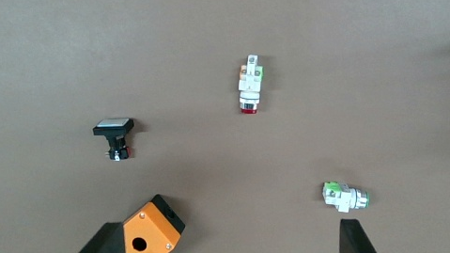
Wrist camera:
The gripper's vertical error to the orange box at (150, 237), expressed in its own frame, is 0.175 m down.
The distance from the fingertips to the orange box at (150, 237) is 0.404 m.
